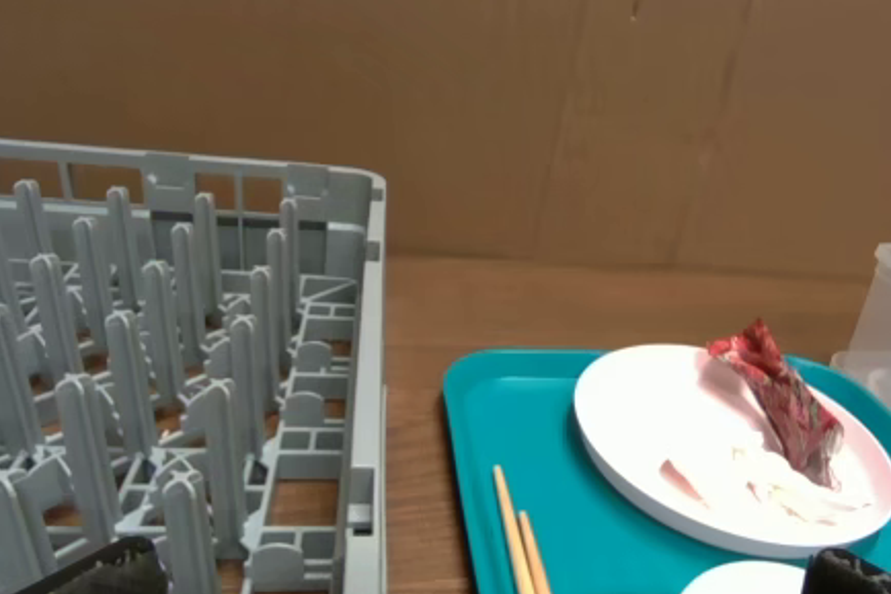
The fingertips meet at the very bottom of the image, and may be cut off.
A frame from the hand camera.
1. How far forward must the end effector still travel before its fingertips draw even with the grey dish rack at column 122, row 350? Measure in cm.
19.3 cm
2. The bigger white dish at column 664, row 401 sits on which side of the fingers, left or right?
Right
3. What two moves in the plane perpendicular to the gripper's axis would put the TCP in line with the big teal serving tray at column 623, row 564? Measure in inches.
Right by 2.6 in / down by 6.6 in
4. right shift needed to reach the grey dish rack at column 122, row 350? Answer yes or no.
No
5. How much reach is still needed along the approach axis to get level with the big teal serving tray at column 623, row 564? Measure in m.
0.170 m
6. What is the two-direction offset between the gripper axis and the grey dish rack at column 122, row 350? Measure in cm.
Left by 16.3 cm / down by 6.3 cm
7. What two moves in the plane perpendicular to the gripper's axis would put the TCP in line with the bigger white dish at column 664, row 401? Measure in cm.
Right by 11.6 cm / down by 15.6 cm
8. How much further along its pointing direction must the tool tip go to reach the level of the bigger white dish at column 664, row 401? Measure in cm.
30.2 cm
